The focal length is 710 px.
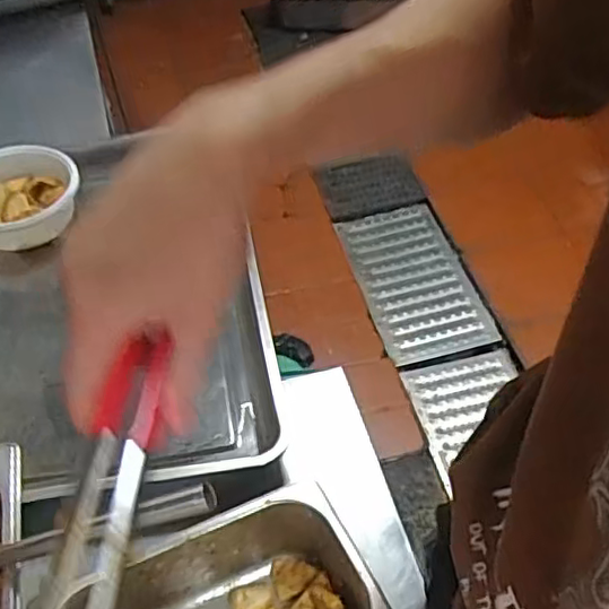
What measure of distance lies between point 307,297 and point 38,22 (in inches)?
32.19

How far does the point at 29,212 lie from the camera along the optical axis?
0.977m

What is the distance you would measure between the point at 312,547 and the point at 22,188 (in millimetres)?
685

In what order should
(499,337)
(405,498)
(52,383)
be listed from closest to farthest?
(52,383) < (405,498) < (499,337)

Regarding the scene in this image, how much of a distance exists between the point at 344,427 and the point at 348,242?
133.5 centimetres

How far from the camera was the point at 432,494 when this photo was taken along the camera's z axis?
1523 millimetres

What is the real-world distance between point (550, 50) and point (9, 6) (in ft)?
4.000

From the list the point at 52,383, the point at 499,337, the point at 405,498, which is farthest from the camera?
the point at 499,337

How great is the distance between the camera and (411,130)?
400 millimetres

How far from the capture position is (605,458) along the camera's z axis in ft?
0.952

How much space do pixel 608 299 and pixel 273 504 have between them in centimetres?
35.9

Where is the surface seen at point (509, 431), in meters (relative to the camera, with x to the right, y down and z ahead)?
(0.120, 0.076, 0.413)

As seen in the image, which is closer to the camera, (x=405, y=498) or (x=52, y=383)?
(x=52, y=383)

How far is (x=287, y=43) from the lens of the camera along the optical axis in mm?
2539

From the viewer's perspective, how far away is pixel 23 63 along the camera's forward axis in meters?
1.367

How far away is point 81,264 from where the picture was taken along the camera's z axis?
305 mm

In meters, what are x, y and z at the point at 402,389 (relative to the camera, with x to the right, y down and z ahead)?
(0.241, 0.218, 1.740)

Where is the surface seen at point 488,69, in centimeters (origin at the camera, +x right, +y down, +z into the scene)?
(9.5, -11.7, 40.4)

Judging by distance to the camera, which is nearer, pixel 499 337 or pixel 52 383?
pixel 52 383

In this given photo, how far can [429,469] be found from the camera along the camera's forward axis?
1568mm

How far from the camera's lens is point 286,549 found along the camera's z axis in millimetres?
606

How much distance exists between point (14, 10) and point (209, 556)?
1137 millimetres
